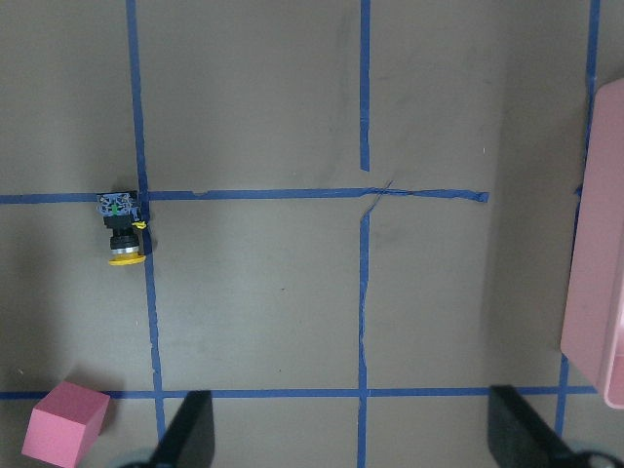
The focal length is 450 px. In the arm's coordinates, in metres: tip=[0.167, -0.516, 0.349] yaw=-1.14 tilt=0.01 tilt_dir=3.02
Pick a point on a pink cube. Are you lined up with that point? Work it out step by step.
Pink cube: at (65, 419)
Going straight down, the gripper lands at: (328, 253)
Gap right in the picture ≈ -0.280 m
Gap up in the picture ≈ -0.164 m
Picture right, in the arm's axes = (cos(yaw), sin(yaw)) = (cos(-1.14), sin(-1.14)) = (0.418, -0.909)
Picture up, in the arm's axes = (-sin(yaw), cos(yaw)) = (0.909, 0.418)
Move = gap right × picture right + gap up × picture up = -0.280 × (0.418, -0.909) + (-0.164) × (0.909, 0.418) = (-0.266, 0.186) m
Goal = tip + move = (0.167, -0.516) + (-0.266, 0.186) = (-0.099, -0.330) m
Distance to move = √((-0.266)² + 0.186²) = 0.325 m
Lined up (within 0.02 m)? 0.325 ≥ 0.02, so no
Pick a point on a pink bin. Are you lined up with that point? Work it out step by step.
Pink bin: at (592, 341)
Going straight down, the gripper lands at: (328, 253)
Gap right in the picture ≈ 0.260 m
Gap up in the picture ≈ -0.085 m
Picture right, in the arm's axes = (cos(yaw), sin(yaw)) = (cos(-1.14), sin(-1.14)) = (0.418, -0.909)
Picture up, in the arm's axes = (-sin(yaw), cos(yaw)) = (0.909, 0.418)
Move = gap right × picture right + gap up × picture up = 0.260 × (0.418, -0.909) + (-0.085) × (0.909, 0.418) = (0.031, -0.272) m
Goal = tip + move = (0.167, -0.516) + (0.031, -0.272) = (0.198, -0.788) m
Distance to move = √(0.031² + (-0.272)²) = 0.274 m
Lined up (within 0.02 m)? 0.274 ≥ 0.02, so no
